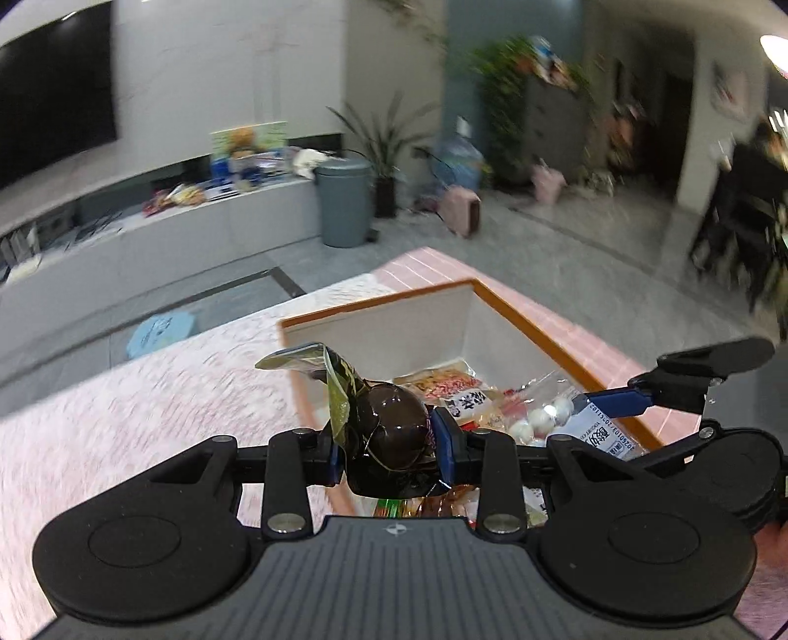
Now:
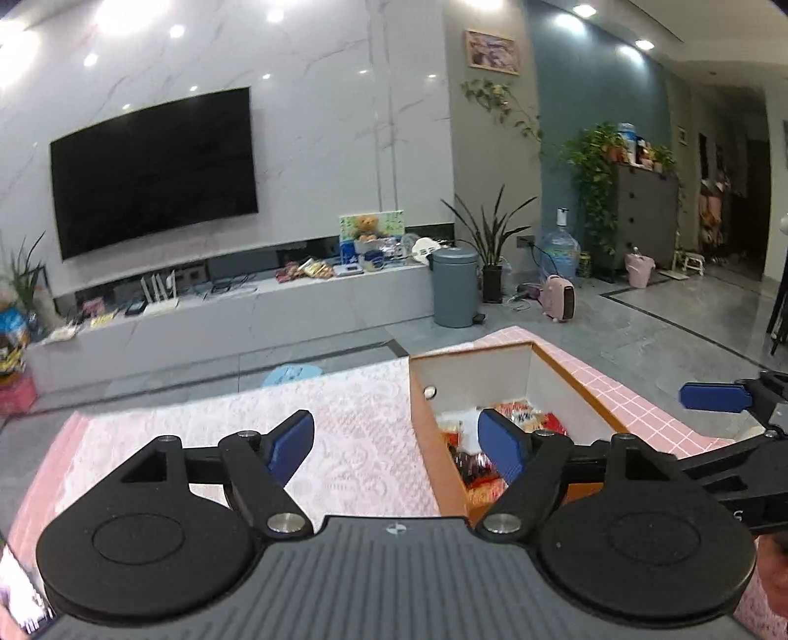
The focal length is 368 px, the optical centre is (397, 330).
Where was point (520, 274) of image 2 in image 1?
[416, 186]
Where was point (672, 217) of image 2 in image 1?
[581, 134]
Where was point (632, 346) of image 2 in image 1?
[546, 264]
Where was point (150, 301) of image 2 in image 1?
[14, 264]
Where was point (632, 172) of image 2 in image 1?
[543, 86]
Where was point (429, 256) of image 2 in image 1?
[314, 170]
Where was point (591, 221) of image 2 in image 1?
[495, 131]
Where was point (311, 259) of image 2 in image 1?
[181, 185]
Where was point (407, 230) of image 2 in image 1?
[288, 143]
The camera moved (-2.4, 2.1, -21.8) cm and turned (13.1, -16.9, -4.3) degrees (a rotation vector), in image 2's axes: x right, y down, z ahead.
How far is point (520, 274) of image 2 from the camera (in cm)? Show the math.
Match in image 1: (416, 186)
Lens distortion: too large to triangulate
Estimated depth: about 251.7 cm
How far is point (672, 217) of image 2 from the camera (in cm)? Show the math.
Match in image 1: (581, 134)
Lens distortion: too large to triangulate
Estimated depth: about 255.3 cm
